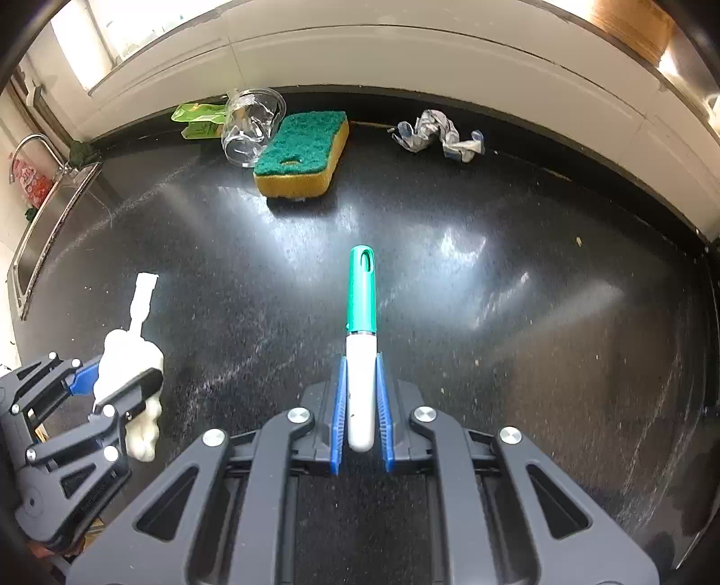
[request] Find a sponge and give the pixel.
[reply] (x=302, y=155)
